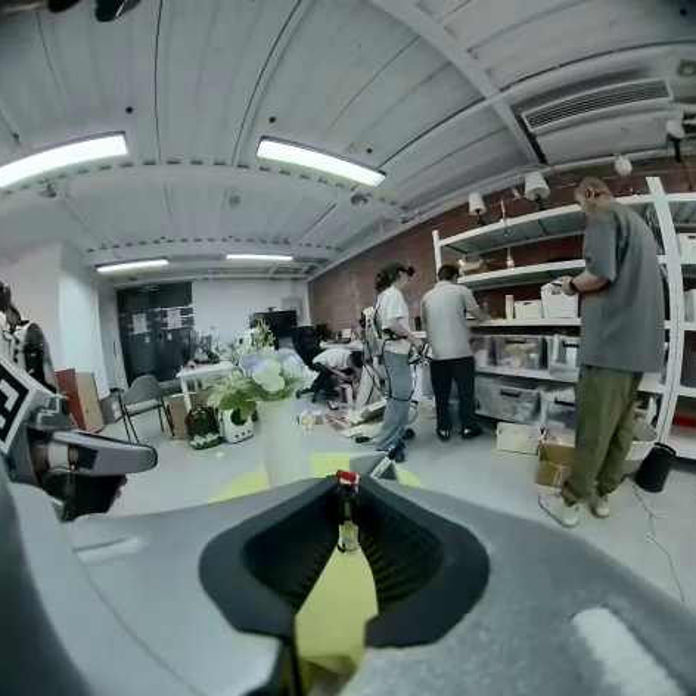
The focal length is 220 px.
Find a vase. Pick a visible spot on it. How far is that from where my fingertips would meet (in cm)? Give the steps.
Where the fingertips would meet: at (336, 475), depth ≈ 10.7 cm
Vase: at (285, 457), depth ≈ 36.8 cm
Ahead = object depth − fingertip depth = 36.8 − 10.7 = 26.1 cm
Right of the fingertips ≈ -10.8 cm
Down from the fingertips ≈ 10.0 cm
Distance = √(ahead² + right² + down²) = √(26.1² + (-10.8)² + 10.0²) = 30.0 cm
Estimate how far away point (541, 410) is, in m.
1.428
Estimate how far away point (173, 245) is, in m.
2.803
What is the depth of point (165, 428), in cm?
238.3
